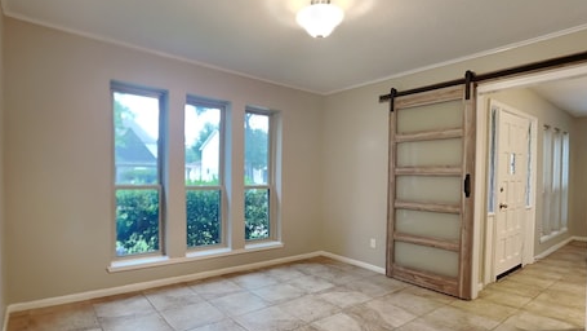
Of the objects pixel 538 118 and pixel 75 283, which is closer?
pixel 75 283

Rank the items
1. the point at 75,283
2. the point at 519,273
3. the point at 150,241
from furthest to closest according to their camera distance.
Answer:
1. the point at 519,273
2. the point at 150,241
3. the point at 75,283

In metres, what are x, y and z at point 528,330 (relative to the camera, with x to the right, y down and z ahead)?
(1.99, 1.41, 2.84)

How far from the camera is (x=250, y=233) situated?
14.8ft

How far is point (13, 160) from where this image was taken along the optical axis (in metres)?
2.62

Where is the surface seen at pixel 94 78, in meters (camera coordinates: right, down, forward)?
(-1.99, -0.87, 3.07)

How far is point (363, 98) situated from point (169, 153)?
2.76 meters

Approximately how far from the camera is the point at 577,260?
17.6 feet

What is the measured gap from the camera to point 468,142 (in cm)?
359

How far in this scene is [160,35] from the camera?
3.03m

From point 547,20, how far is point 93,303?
15.6ft

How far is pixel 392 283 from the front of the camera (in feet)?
12.8

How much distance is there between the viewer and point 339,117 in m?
4.99

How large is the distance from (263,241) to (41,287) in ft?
8.76

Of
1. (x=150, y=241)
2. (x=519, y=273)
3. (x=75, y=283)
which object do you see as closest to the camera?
(x=75, y=283)

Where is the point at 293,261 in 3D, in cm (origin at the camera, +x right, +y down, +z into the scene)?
(-2, 144, 472)

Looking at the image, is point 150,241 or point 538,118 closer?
point 150,241

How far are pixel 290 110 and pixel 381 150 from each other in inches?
56.3

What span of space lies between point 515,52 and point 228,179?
133 inches

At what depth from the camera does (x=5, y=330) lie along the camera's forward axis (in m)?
2.29

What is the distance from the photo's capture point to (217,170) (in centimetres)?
419

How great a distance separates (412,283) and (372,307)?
3.33ft

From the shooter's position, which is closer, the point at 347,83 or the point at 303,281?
the point at 303,281
